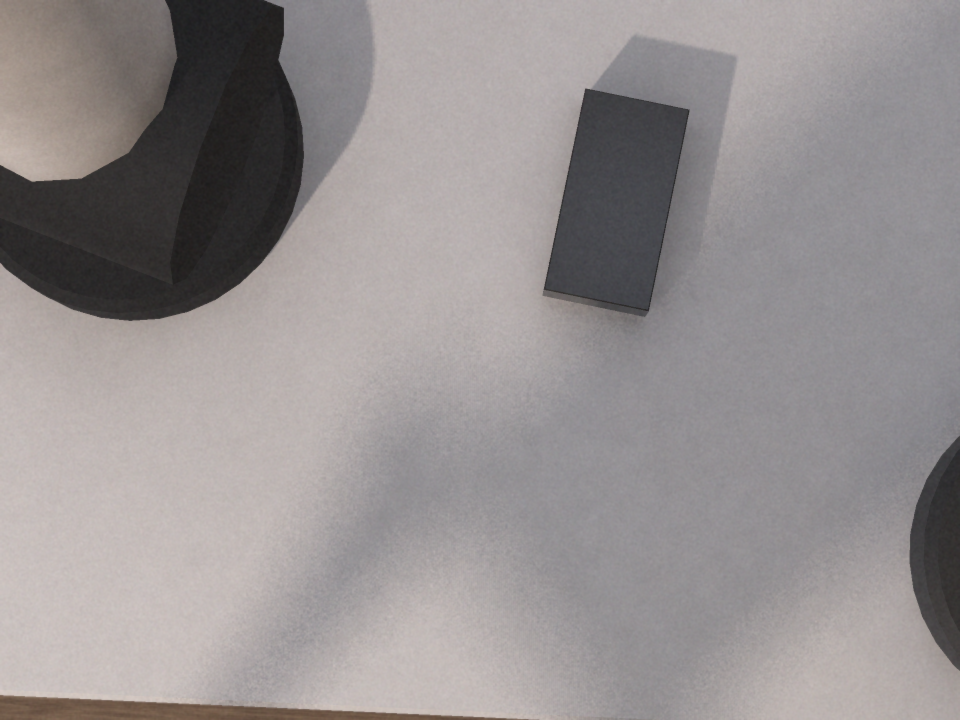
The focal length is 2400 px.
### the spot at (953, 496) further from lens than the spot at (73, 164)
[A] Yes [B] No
[A]

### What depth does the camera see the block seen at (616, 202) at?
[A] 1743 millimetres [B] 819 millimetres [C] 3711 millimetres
[B]

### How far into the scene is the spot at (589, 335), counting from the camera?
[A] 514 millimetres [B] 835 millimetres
[B]

